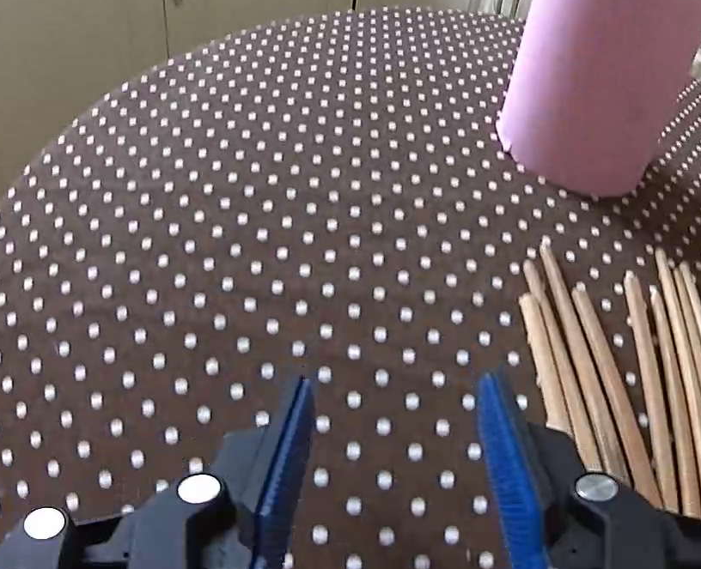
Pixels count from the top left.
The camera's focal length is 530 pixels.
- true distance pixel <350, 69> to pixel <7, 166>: 781 mm
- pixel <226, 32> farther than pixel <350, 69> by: 615 mm
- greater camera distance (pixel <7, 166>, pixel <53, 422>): pixel <7, 166>
